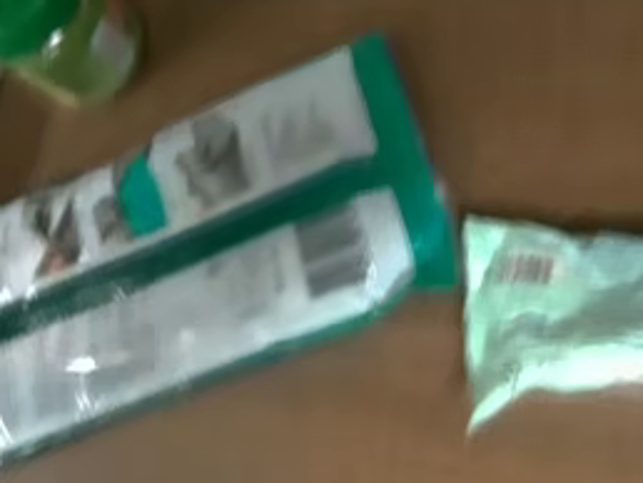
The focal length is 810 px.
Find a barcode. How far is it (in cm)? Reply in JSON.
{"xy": [335, 250], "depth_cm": 35.6}
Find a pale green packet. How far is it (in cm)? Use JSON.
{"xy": [611, 309], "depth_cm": 29.0}
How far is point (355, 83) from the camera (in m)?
0.390
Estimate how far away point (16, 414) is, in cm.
38.5
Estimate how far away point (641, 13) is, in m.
0.369
